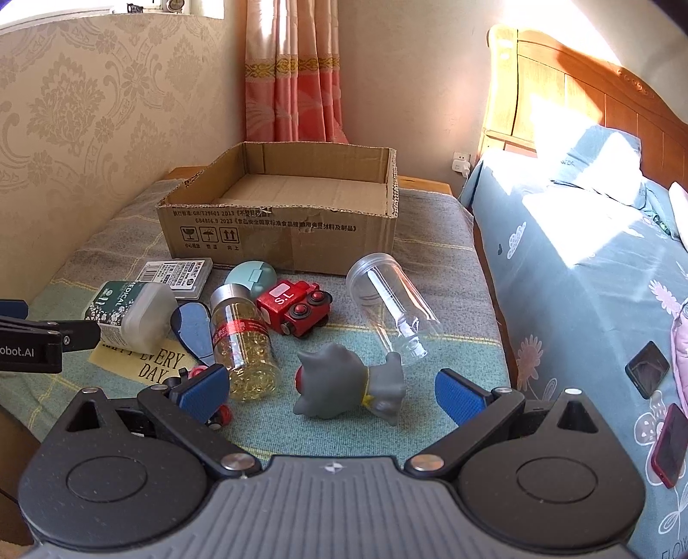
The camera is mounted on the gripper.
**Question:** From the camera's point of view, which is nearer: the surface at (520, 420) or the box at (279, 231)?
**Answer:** surface at (520, 420)

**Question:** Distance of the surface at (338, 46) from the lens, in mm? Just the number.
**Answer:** 1107

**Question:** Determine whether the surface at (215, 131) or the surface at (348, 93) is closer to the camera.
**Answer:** surface at (215, 131)

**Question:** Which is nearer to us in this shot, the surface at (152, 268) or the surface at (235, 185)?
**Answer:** surface at (152, 268)

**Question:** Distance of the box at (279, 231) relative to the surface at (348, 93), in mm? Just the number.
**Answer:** 1293

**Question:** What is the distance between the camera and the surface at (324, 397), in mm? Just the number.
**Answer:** 204

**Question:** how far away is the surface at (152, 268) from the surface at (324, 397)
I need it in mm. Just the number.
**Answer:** 245

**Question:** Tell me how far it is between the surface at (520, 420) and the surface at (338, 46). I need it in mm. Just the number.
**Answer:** 1537

